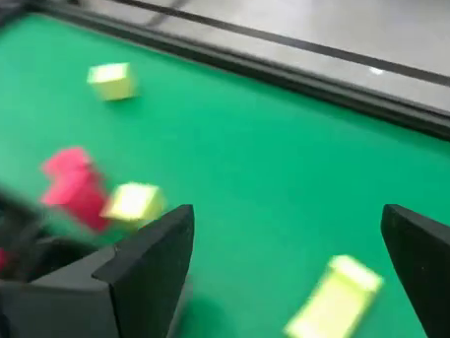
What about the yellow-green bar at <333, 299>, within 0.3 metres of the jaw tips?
Yep
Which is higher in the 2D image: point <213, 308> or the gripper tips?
The gripper tips
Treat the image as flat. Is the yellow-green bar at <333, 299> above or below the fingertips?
Below
